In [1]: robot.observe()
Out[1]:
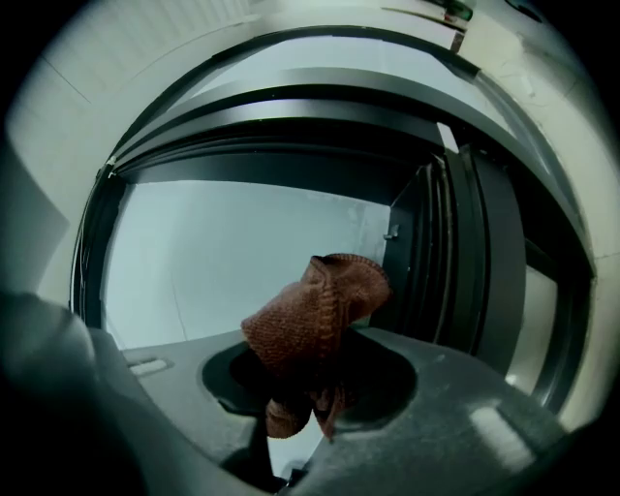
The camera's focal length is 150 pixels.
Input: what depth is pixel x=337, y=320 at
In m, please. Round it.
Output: The camera sees pixel x=337, y=320 at a depth of 0.07 m.
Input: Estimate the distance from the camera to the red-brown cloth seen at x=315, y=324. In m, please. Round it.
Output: The picture puts the red-brown cloth seen at x=315, y=324 at a depth of 0.07 m.
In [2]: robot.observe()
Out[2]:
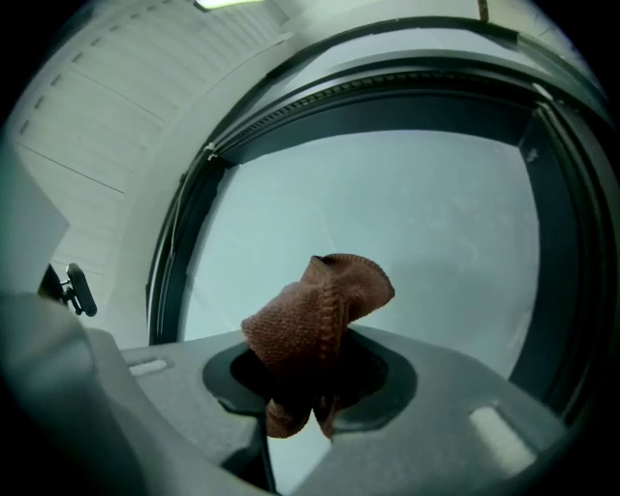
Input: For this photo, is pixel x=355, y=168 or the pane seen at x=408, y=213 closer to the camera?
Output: Out of pixel x=355, y=168 and the pane seen at x=408, y=213, closest to the camera is the pane seen at x=408, y=213.
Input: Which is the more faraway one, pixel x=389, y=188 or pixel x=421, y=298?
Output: Of pixel x=389, y=188 and pixel x=421, y=298, the camera is farther from pixel x=389, y=188.
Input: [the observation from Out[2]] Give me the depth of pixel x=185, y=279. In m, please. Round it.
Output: The picture puts pixel x=185, y=279 at a depth of 0.42 m.
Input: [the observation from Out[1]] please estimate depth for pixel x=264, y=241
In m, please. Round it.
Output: Pixel x=264, y=241 sits 0.16 m from the camera.
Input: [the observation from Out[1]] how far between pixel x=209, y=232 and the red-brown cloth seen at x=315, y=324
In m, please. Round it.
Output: Taking depth into account, pixel x=209, y=232 and the red-brown cloth seen at x=315, y=324 are 0.19 m apart.
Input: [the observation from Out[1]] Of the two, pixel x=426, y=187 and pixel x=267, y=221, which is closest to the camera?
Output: Of pixel x=426, y=187 and pixel x=267, y=221, the one in front from the camera's view is pixel x=426, y=187.
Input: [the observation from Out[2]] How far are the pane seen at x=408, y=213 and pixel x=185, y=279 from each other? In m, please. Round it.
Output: Between the pane seen at x=408, y=213 and pixel x=185, y=279, the distance is 0.64 m.
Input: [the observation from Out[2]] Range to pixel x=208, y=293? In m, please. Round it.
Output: The depth of pixel x=208, y=293 is 0.31 m.
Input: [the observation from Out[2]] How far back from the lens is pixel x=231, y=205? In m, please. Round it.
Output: The camera sees pixel x=231, y=205 at a depth of 0.36 m.
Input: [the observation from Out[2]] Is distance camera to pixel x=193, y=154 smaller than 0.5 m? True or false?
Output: false
